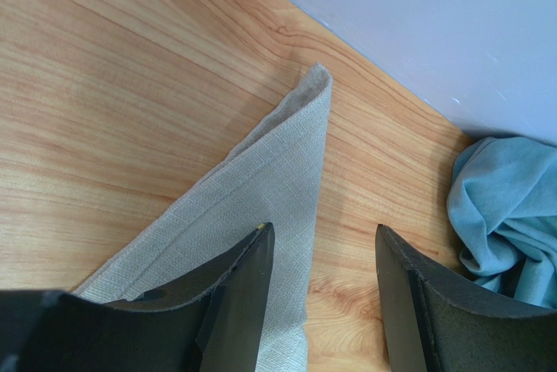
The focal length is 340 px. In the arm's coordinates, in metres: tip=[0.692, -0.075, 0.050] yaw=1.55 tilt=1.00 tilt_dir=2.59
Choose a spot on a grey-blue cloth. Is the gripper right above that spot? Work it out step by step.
Grey-blue cloth: pixel (551, 213)
Where the gripper would land: (301, 226)
Offset right in the image: about 0.167 m
Offset up in the image: about -0.001 m
Image right, in the arm's axes = (cos(yaw), sin(yaw)) = (cos(1.55), sin(1.55)) = (0.021, 1.000)
Image up, in the arm's axes = (-sin(yaw), cos(yaw)) = (-1.000, 0.021)
Move = offset right * image right + offset up * image up = 0.167 * (0.021, 1.000) + (-0.001) * (-1.000, 0.021) = (0.005, 0.167) m
Target = tip + move = (0.692, -0.075) + (0.005, 0.167) = (0.697, 0.092) m
Length of the move = sqrt(0.005^2 + 0.167^2) = 0.167 m
Lined up (within 0.02 m)? 0.167 >= 0.02, so no
